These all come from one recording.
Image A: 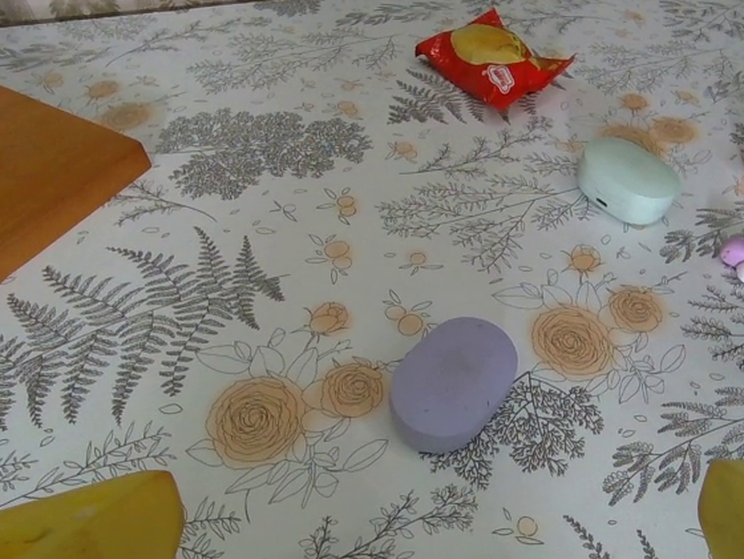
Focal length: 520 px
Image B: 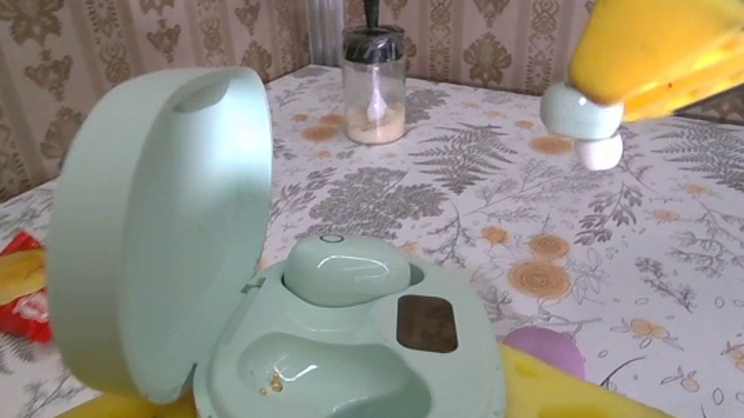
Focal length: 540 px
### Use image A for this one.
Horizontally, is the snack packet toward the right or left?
Right.

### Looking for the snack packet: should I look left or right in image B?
Left.

